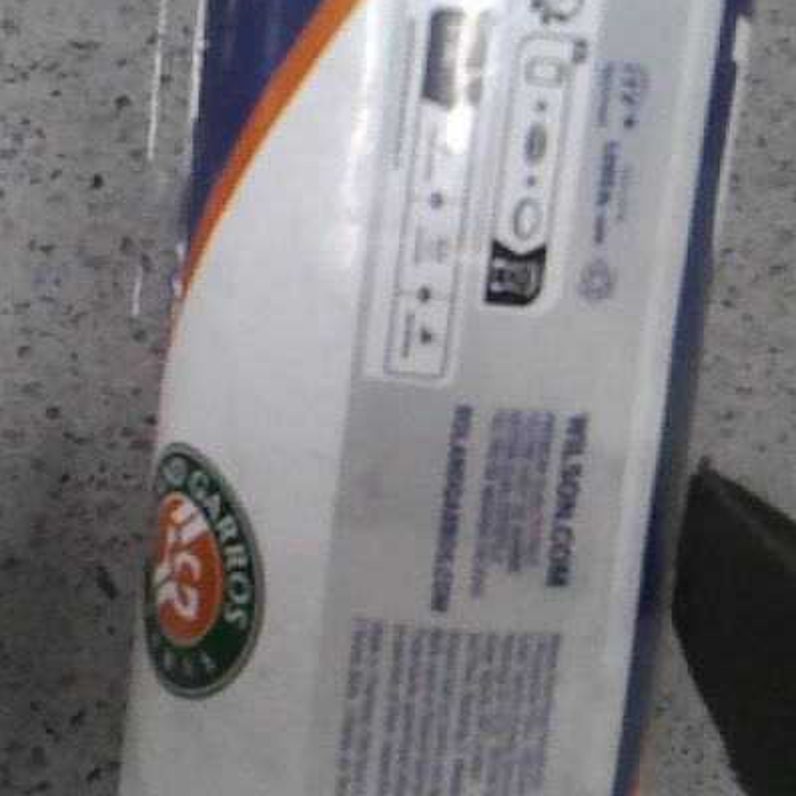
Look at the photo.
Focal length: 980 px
Operator: how far should the hand go to the side and up or down to be in front of the tennis can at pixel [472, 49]
Give it in cm.
Robot: Lining up the fingers on the tennis can means moving them 1 centimeter to the right and 6 centimeters up.
